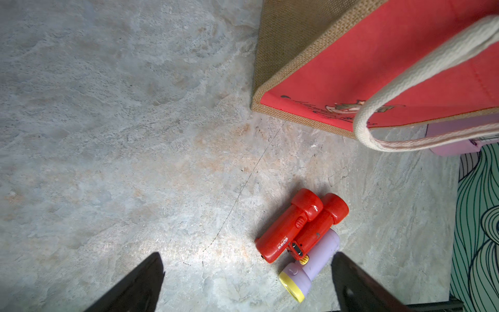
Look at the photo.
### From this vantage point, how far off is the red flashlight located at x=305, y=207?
I'd estimate 272 mm.

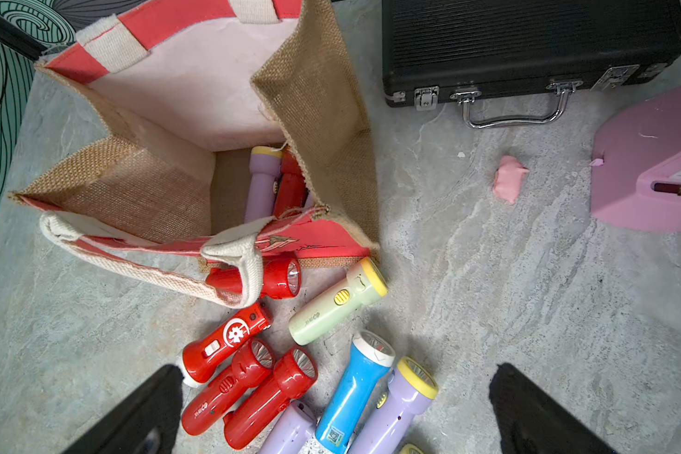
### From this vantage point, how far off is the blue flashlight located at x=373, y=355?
I'd estimate 324 mm.

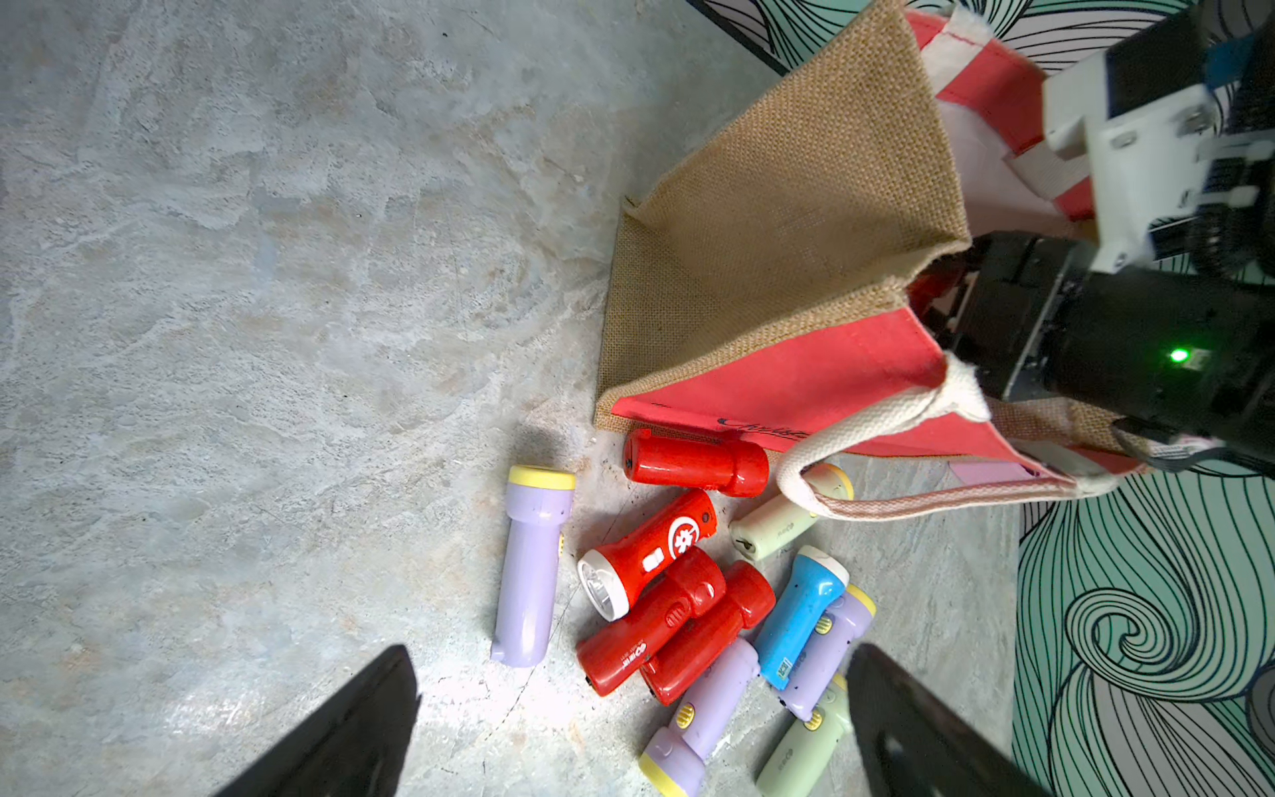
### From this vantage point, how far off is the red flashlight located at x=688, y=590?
I'd estimate 337 mm.

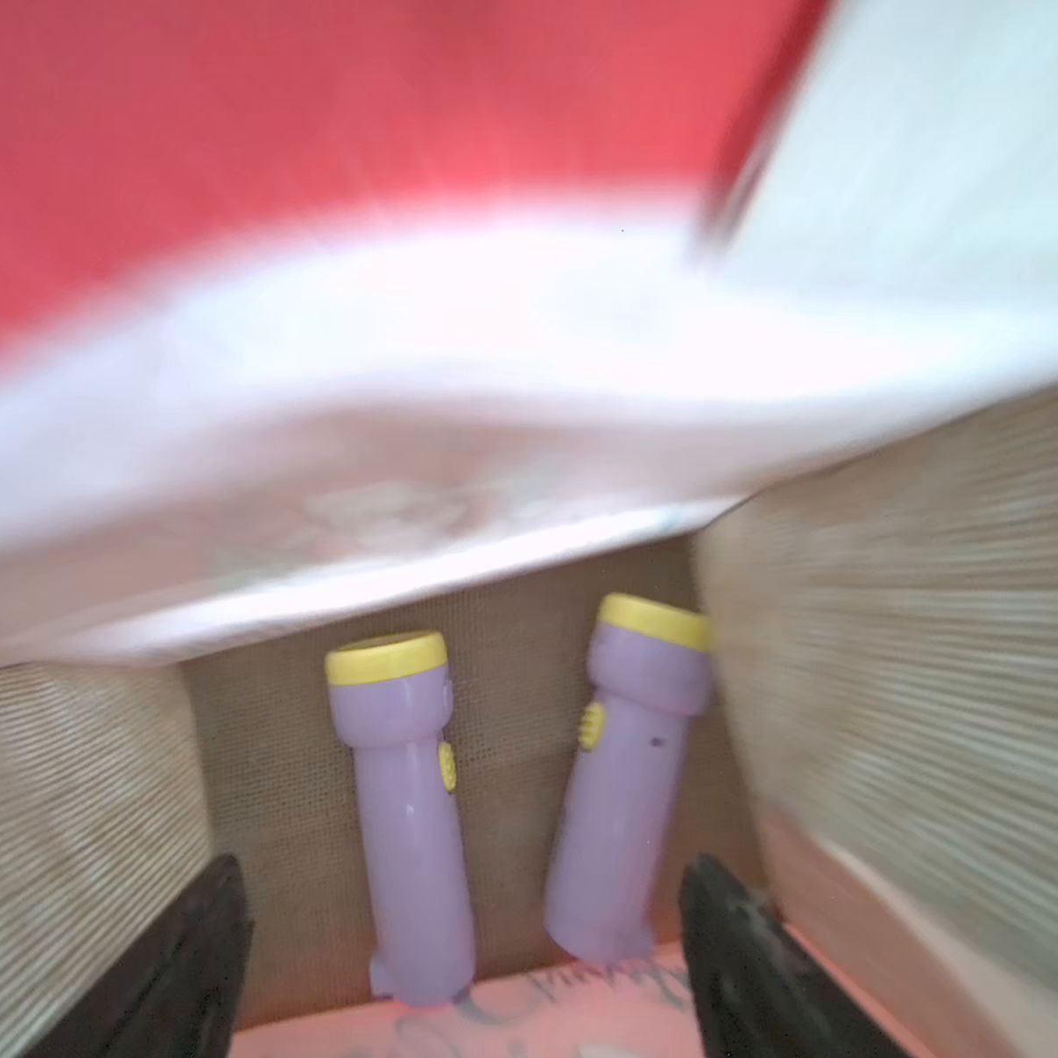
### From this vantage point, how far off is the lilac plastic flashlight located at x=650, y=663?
I'd estimate 213 mm.

